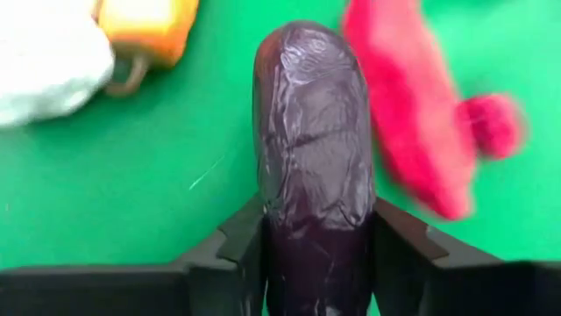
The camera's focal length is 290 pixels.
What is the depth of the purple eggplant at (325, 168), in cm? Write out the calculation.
Physical size: about 3.4 cm
Opposite edges: (258, 172), (372, 166)
Size in pixels = sqrt((372 - 258)^2 + (172 - 166)^2) = 114 px
Depth = focal length * physical size / size in pixels = 290 * 3.4 / 114 = 8.6 cm
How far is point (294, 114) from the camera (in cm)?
8.1
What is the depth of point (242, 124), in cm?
14.7
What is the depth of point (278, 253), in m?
0.079
